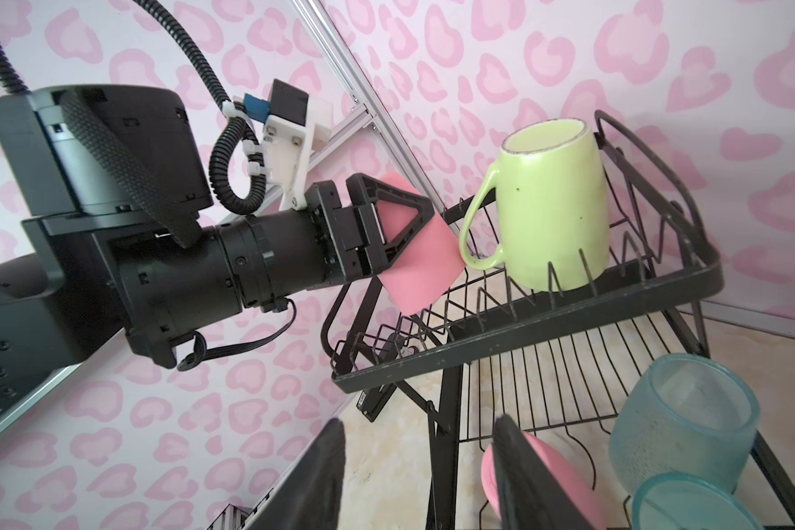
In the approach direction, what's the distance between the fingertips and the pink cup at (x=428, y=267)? 6.5 in.
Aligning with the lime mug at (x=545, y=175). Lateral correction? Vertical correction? Right 3.4 in / up 1.8 in.
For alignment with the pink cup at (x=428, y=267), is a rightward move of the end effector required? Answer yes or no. Yes.
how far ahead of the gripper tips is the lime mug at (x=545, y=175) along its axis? 5.4 in.
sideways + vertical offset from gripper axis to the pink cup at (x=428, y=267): Right 0.5 in / down 1.2 in.
